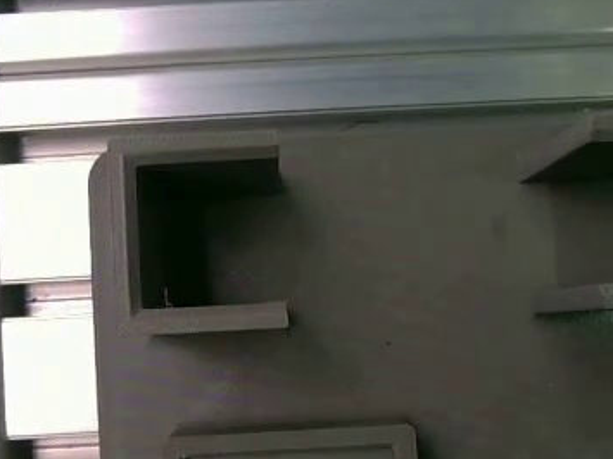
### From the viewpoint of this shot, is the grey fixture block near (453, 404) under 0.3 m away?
Yes

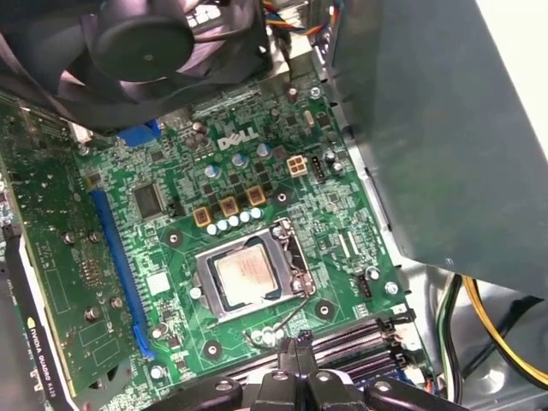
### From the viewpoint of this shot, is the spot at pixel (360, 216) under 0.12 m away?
No

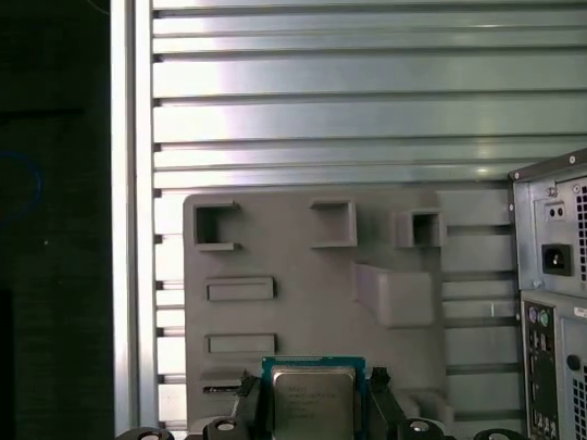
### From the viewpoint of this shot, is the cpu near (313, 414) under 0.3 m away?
Yes

